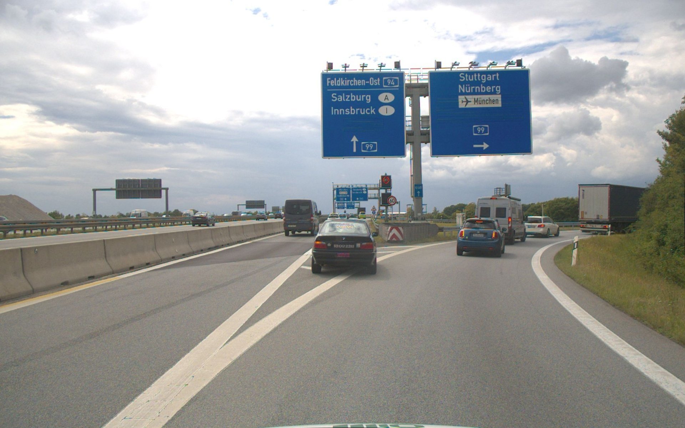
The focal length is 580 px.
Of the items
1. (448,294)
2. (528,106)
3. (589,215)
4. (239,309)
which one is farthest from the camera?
(589,215)

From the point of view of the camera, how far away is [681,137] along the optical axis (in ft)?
64.1

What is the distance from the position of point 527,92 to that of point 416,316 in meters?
34.0

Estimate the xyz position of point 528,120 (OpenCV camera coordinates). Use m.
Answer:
(12.38, -5.93, 39.60)

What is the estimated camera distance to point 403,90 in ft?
130

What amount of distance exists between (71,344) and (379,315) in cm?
424

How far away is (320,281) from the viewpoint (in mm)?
12884

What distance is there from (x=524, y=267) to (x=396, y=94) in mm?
23747

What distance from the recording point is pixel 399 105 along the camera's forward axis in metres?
39.5

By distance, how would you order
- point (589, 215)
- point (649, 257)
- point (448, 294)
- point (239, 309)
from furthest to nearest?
point (589, 215) → point (649, 257) → point (448, 294) → point (239, 309)

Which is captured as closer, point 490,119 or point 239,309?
point 239,309

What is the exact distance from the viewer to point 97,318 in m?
8.30

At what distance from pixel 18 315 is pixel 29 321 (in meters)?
0.77

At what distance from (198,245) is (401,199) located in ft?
86.7

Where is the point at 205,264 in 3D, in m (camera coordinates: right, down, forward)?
(-4.19, 1.52, 16.89)

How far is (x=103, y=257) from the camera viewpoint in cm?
1396

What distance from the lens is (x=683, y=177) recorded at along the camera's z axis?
18811mm

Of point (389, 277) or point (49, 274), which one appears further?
point (389, 277)

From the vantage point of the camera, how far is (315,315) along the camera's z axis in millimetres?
8608

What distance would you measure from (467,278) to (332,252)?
3420mm

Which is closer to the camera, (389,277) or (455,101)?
(389,277)

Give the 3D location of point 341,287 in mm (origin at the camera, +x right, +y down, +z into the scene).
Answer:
(-130, 1520, 11959)

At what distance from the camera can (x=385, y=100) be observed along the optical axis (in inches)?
1554
